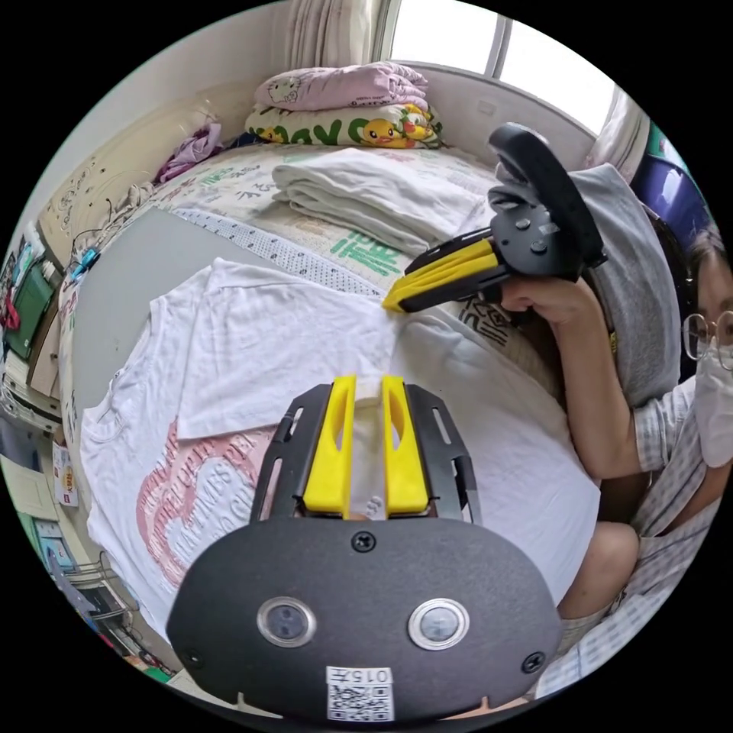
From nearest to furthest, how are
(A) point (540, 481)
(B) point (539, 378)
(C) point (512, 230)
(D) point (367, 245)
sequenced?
(C) point (512, 230)
(A) point (540, 481)
(B) point (539, 378)
(D) point (367, 245)

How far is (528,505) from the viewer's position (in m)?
0.14

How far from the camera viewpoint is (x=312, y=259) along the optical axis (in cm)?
24.6

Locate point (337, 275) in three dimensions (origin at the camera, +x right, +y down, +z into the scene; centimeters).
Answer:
(-3.7, -11.7, 23.8)

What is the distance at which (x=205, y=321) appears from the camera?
0.20 metres

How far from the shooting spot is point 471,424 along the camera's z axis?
6.74 inches

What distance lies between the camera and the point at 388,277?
9.76 inches

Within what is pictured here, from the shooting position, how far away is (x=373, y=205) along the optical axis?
26.1cm

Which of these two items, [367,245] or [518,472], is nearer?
[518,472]

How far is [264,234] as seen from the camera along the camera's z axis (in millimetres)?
268

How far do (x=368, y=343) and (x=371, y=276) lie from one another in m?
0.10

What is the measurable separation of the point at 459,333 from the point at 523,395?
3.71 inches

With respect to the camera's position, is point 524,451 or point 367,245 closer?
point 524,451

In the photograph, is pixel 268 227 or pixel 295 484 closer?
pixel 295 484

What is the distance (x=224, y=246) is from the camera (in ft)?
0.83

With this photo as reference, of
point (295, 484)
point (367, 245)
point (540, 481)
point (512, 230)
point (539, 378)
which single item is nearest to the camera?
point (295, 484)

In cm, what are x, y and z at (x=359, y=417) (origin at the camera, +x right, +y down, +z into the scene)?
(-0.7, 3.5, 16.7)

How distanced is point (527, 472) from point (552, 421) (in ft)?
0.21

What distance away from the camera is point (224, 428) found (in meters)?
0.16

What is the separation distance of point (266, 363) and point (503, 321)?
0.890 feet

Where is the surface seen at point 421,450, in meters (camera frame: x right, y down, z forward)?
(0.020, 0.029, 0.077)

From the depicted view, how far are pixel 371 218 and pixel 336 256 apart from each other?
0.09 m

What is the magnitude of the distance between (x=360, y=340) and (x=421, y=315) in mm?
70
